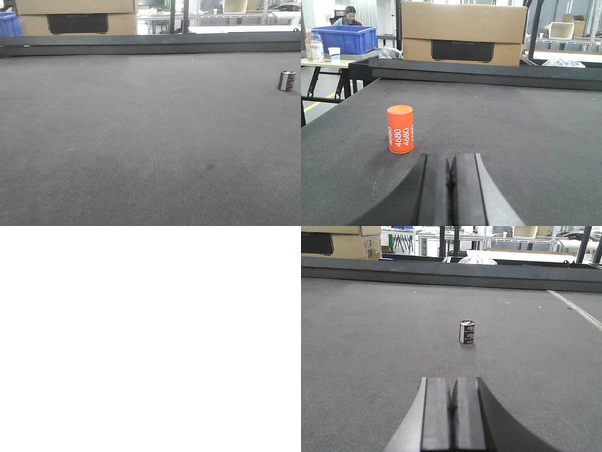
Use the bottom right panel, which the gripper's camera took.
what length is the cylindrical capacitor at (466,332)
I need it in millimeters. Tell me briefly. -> At full length, the cylindrical capacitor at (466,332) measures close to 49 millimeters.
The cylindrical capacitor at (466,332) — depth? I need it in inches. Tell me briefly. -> In camera coordinates, the cylindrical capacitor at (466,332) has a depth of 18.6 inches.
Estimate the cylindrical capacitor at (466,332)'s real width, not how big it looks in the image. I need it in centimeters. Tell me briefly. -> The cylindrical capacitor at (466,332) is approximately 2.9 centimeters in width.
